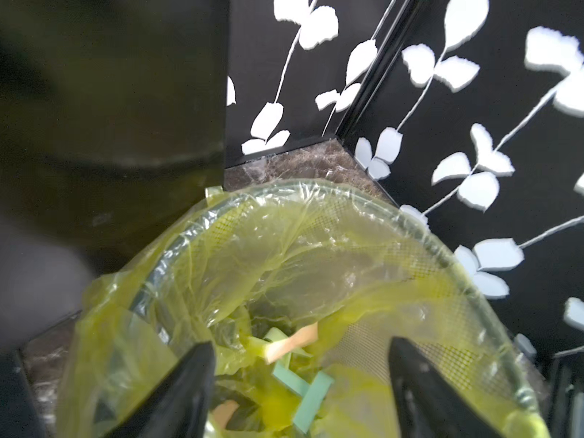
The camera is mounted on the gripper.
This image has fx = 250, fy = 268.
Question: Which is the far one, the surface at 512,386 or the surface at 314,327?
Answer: the surface at 314,327

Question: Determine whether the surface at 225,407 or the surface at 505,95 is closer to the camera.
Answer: the surface at 225,407

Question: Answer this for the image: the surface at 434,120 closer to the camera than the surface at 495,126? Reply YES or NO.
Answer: NO

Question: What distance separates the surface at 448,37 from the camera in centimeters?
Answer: about 49.9 centimetres

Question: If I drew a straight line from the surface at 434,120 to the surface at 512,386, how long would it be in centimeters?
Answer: about 55.9 centimetres

